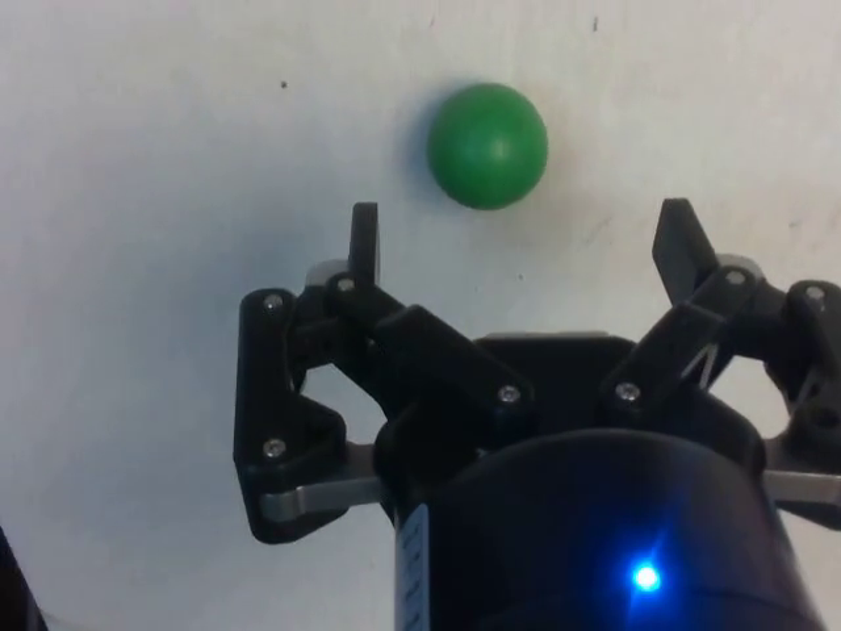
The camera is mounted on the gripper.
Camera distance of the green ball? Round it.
0.27 meters.
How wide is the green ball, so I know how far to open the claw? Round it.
I'd estimate 0.04 meters.
